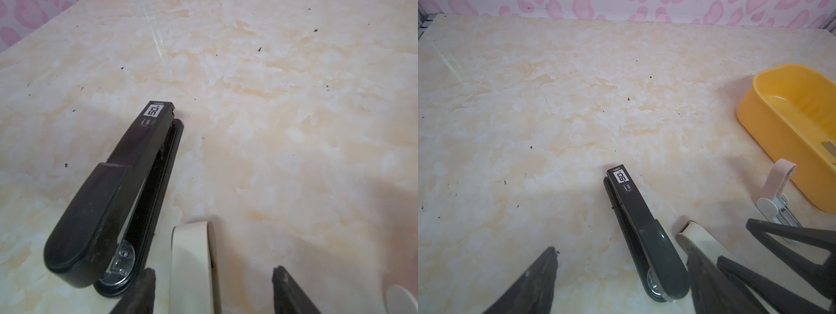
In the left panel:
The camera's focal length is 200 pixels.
Wrist camera view: which way, up or down, to aim the gripper at the white stapler at (194, 279)? Answer in a sentence.
Per the wrist feed, pointing the jaws at the white stapler at (194, 279) needs a move down.
How far to the left or right of where the gripper is pointing is the white stapler at (194, 279)? Answer in a sentence.
To be in line with the white stapler at (194, 279), the fingertips should slide 0.9cm to the left.
How far in front of the end effector tip, along its axis, is the white stapler at (194, 279)? Answer in a sentence.
Only counting the approach direction, the white stapler at (194, 279) is forward of the fingertip plane by 1.1cm.
